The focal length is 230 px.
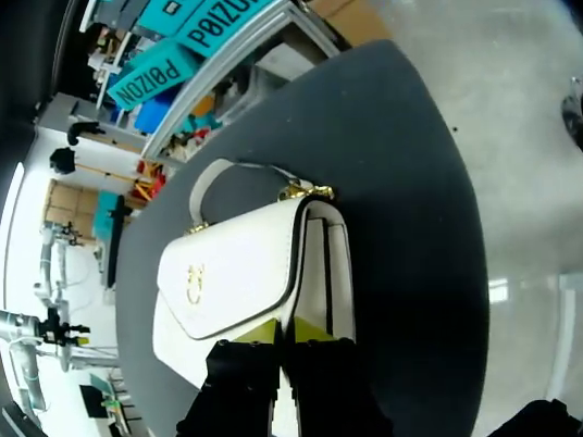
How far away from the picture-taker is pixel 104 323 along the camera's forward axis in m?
1.99

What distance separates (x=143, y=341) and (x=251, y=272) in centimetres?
49.3

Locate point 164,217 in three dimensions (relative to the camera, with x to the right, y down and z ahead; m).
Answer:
(-0.250, -0.004, 0.409)

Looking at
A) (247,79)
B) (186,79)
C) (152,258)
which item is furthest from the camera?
(247,79)

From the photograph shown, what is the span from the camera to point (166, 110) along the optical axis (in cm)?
77.3

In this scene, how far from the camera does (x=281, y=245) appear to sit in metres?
0.13

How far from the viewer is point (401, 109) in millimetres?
141

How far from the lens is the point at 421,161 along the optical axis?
126 mm

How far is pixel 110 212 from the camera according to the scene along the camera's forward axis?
1323 mm

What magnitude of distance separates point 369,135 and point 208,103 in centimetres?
193.6

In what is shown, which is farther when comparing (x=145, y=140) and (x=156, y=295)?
(x=145, y=140)

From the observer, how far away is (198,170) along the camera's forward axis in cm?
33.9

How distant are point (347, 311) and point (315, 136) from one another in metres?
0.14

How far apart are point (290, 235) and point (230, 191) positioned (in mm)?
157

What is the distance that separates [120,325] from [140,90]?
3.024 feet

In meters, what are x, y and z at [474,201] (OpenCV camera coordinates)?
(0.103, -0.011, 0.100)

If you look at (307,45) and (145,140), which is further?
(145,140)

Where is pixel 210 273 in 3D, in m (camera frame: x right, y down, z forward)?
(-0.062, 0.042, 0.167)

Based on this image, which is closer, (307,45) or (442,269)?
(442,269)

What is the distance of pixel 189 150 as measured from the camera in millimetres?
2289

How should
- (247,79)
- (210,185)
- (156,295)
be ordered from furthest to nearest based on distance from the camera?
(247,79) > (156,295) > (210,185)

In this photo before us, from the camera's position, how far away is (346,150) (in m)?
0.17

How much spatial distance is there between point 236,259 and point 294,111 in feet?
0.52
